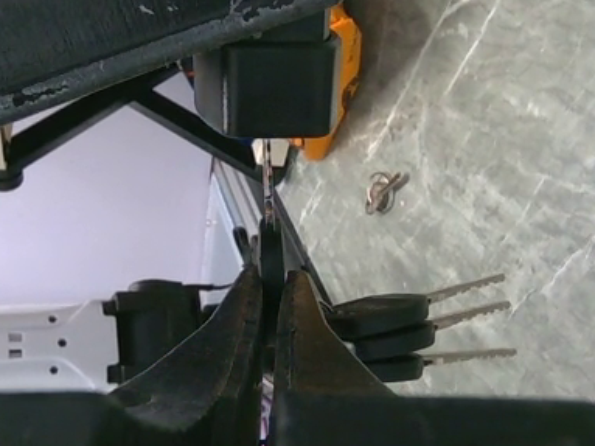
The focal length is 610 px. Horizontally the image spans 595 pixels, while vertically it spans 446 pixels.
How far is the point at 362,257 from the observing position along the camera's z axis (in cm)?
38.5

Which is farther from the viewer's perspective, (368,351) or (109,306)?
(109,306)

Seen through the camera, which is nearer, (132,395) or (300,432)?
(300,432)

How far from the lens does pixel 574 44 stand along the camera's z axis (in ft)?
0.700

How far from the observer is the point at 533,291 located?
0.792ft

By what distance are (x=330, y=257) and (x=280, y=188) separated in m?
0.112

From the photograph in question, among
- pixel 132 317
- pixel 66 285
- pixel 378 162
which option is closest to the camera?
pixel 378 162

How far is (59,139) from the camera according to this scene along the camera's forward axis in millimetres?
468

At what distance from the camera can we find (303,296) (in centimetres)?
12.0

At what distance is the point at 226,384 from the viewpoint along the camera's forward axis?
0.261 feet

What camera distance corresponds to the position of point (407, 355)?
15.2 cm

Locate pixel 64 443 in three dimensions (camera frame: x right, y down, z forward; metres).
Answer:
(-0.012, 0.012, 0.033)

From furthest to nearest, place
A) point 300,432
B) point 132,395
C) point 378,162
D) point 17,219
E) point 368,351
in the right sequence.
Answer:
point 17,219 → point 378,162 → point 368,351 → point 132,395 → point 300,432

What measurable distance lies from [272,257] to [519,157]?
147 mm

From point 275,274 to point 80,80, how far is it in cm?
6.2

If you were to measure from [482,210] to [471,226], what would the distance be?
11mm

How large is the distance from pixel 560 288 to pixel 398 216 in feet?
0.399

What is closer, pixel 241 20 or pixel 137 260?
pixel 241 20

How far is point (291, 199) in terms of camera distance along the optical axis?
50.7cm

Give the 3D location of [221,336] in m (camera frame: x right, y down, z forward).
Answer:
(-0.012, 0.018, 0.099)

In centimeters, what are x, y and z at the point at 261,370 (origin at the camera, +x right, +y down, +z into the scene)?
(-0.5, 2.1, 8.9)

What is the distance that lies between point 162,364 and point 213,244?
0.704 m

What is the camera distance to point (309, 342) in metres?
0.096
